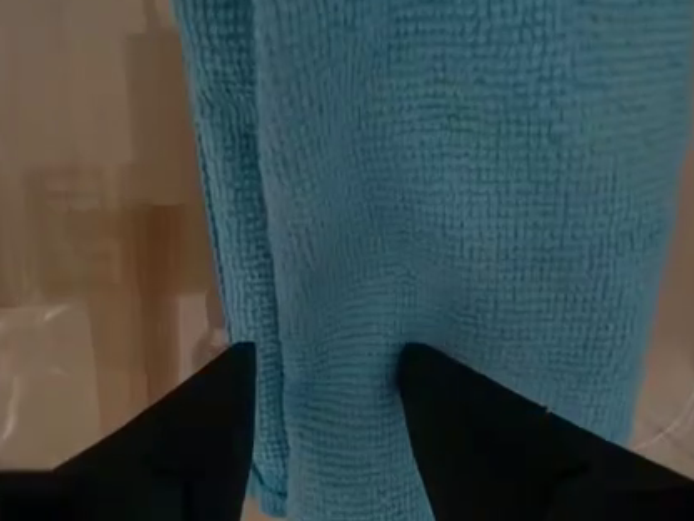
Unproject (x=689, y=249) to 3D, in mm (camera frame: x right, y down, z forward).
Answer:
(100, -3, 170)

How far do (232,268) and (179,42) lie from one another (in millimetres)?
52

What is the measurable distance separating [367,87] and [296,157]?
0.74 inches

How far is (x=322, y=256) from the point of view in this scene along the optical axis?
106 millimetres

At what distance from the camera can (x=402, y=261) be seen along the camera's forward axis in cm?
11.2

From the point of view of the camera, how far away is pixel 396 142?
0.11 meters

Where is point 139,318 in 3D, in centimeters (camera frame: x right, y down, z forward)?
(-5.3, 1.5, 13.2)

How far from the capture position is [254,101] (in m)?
0.10

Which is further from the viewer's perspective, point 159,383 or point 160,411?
point 159,383

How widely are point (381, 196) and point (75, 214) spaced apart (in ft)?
0.23

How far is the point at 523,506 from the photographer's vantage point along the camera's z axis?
66mm

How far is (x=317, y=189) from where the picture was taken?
0.340ft

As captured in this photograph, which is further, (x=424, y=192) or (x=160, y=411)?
(x=424, y=192)

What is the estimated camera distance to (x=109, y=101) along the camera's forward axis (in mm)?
117

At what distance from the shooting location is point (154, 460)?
5.8 centimetres

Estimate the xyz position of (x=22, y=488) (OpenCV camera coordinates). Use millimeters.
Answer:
(-21, 15, 32)

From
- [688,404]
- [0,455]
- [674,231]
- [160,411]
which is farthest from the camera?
[688,404]

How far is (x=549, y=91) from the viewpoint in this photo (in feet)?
0.35

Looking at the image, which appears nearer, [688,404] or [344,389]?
[344,389]

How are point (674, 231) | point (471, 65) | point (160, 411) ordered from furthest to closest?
point (674, 231) > point (471, 65) > point (160, 411)

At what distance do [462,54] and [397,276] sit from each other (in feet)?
0.14

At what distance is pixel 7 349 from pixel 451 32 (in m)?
0.12

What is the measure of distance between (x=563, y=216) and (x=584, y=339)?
2.9cm
